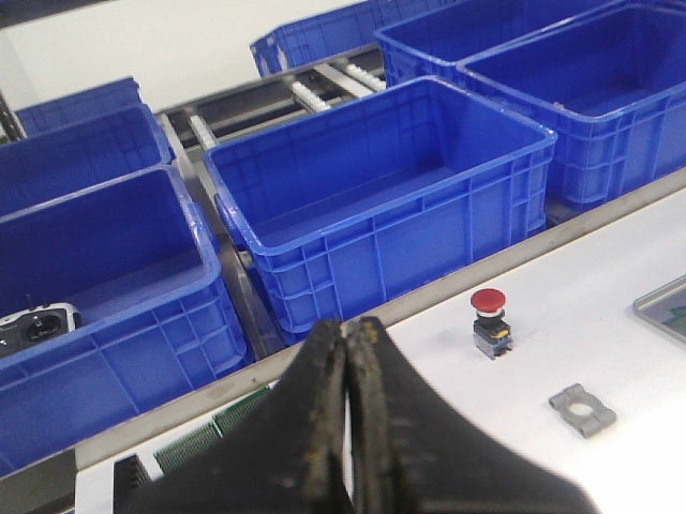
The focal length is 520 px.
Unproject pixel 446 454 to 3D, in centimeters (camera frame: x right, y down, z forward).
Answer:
(1.3, 2.8, 6.6)

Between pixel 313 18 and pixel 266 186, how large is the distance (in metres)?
1.124

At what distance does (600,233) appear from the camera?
0.783m

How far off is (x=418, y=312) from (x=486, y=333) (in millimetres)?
132

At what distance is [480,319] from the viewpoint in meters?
0.605

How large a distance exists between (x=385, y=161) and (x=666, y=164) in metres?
0.445

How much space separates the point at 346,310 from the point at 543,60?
0.650m

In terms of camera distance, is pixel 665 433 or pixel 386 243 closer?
pixel 665 433

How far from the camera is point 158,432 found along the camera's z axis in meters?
0.634

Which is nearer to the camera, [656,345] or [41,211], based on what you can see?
[656,345]

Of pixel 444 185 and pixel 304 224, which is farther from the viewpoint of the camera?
pixel 304 224

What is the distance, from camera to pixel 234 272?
80.6 cm

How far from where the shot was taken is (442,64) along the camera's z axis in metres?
0.968

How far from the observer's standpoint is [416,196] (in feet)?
2.074

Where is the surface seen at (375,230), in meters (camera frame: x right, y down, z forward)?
(0.038, -0.003, 0.632)

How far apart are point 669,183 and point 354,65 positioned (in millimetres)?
905

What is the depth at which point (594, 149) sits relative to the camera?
733 mm

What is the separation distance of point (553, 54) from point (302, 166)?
0.531 m

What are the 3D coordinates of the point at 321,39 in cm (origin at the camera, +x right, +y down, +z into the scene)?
(-7.9, -67.2, 182.5)

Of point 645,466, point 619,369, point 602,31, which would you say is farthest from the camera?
point 602,31

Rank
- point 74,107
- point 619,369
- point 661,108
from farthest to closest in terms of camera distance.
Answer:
point 74,107
point 661,108
point 619,369

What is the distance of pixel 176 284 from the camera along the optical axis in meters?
0.817

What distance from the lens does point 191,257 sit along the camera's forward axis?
867 millimetres
